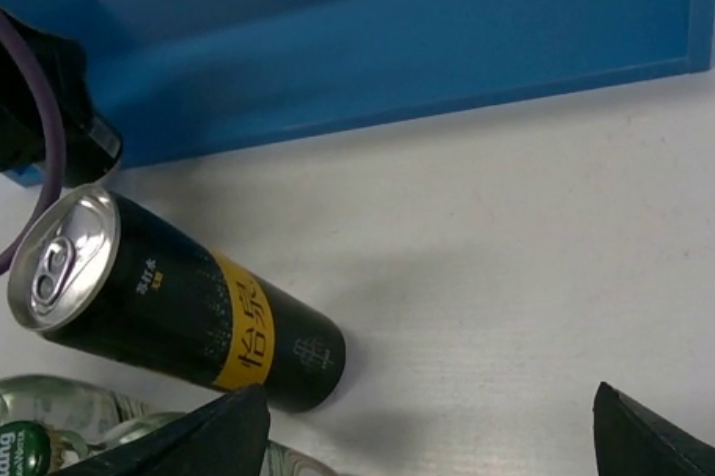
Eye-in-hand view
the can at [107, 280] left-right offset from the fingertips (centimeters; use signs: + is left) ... +10.8
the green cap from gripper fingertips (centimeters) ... 10.7
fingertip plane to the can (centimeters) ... 5.9
